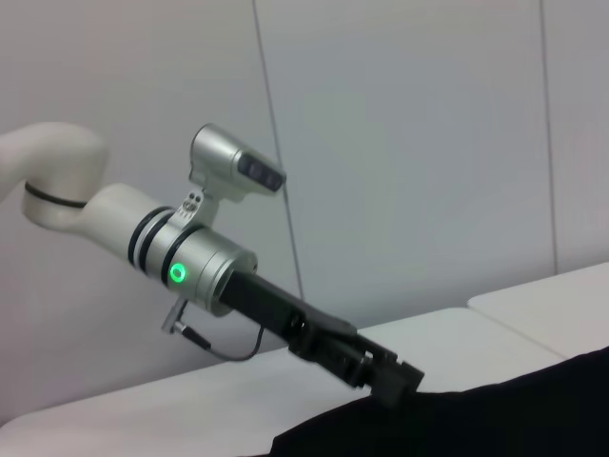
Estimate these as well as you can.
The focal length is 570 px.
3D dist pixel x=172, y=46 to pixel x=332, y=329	17 in
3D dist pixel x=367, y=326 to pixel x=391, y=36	16 in
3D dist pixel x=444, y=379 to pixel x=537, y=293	10 in
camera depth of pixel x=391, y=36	29 in
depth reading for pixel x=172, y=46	27 in
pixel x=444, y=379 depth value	24 in
